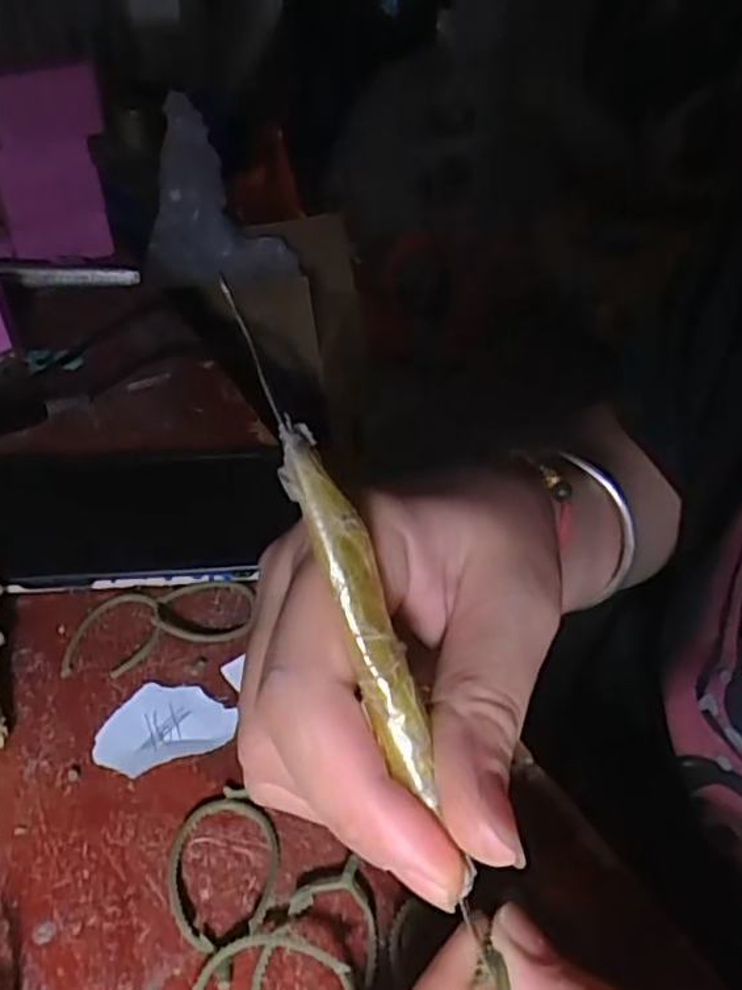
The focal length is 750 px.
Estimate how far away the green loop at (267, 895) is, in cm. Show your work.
Edge pixels: (234, 789), (209, 955)
True span ≈ 5.0 cm
Span in the image = √((234 - 209)² + (955 - 789)²) = 168 px
Distance from the camera = focal length × true span / span in the image = 750 × 5.0 / 168 = 22.3 cm
